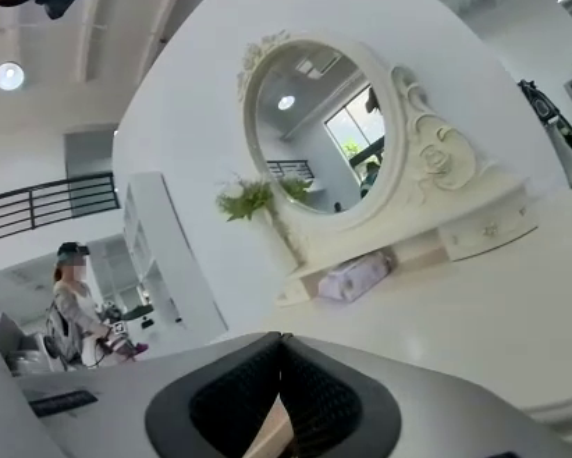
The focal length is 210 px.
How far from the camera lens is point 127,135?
1.97 metres

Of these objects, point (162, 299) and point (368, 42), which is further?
point (162, 299)

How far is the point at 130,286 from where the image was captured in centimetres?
299.3

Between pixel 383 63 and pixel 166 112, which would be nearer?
pixel 383 63

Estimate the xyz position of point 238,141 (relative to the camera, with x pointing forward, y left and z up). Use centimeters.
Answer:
(77.2, 18.5, 34.3)

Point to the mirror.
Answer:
[311,135]

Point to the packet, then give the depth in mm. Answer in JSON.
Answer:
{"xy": [355, 279], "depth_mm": 431}

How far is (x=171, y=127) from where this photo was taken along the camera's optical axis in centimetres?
114.4

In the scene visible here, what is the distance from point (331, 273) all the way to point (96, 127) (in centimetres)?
530.8

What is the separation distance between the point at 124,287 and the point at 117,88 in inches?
173.56

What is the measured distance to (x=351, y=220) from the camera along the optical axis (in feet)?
1.80

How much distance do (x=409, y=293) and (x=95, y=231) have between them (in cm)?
397.7

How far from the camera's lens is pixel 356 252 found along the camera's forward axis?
1.496 ft

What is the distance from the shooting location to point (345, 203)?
58.0 centimetres

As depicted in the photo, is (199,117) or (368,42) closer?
(368,42)

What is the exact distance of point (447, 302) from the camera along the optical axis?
0.24 meters

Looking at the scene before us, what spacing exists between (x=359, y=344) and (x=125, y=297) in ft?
12.84

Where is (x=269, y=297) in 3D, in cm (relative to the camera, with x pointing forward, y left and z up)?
(90.6, 7.4, -30.4)

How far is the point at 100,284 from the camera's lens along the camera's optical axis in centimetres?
268.3

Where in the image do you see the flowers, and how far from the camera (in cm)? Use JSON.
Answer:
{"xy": [248, 201], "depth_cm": 63.0}
